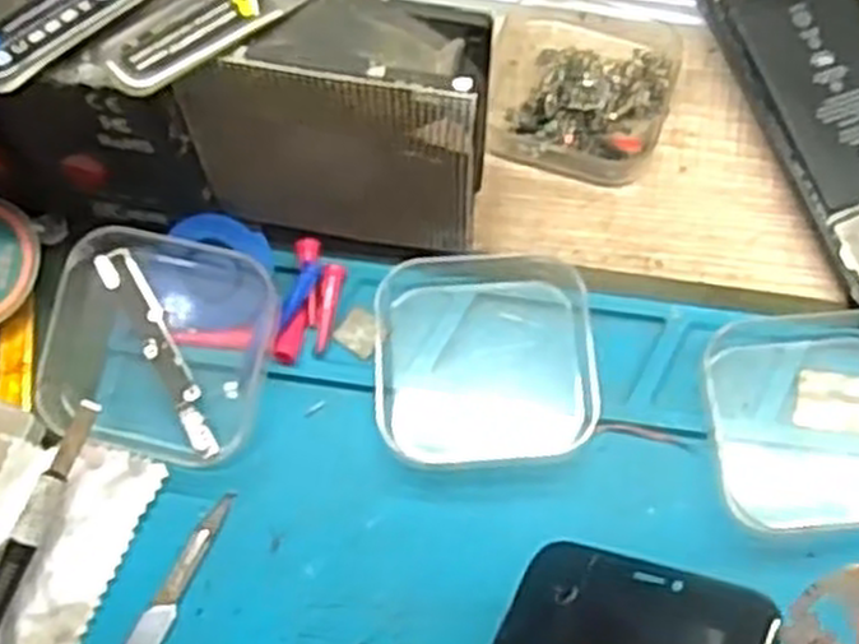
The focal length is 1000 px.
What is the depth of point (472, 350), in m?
0.29
